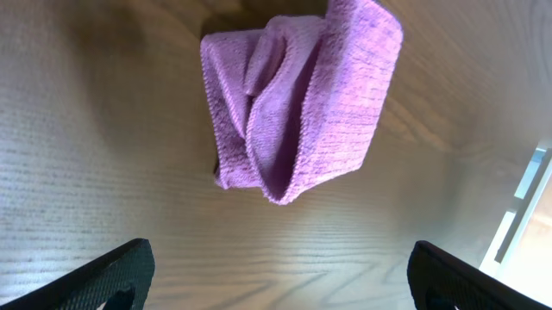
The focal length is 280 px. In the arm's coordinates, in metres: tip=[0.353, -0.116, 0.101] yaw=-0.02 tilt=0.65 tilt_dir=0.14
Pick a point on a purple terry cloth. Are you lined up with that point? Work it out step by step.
Purple terry cloth: at (297, 73)
Going straight down, the gripper lands at: (170, 156)
Gap right in the picture ≈ 0.056 m
Gap up in the picture ≈ 0.053 m
Picture right, in the arm's axes = (cos(yaw), sin(yaw)) = (cos(-0.02), sin(-0.02)) = (1.000, -0.020)
Picture up, in the arm's axes = (-sin(yaw), cos(yaw)) = (0.020, 1.000)
Move = gap right · picture right + gap up · picture up = 0.056 · (1.000, -0.020) + 0.053 · (0.020, 1.000) = (0.057, 0.052) m
Goal = tip + move = (0.353, -0.116) + (0.057, 0.052) = (0.410, -0.064) m
Distance to move = √(0.057² + 0.052²) = 0.077 m
Lined up (within 0.02 m)? 0.077 ≥ 0.02, so no
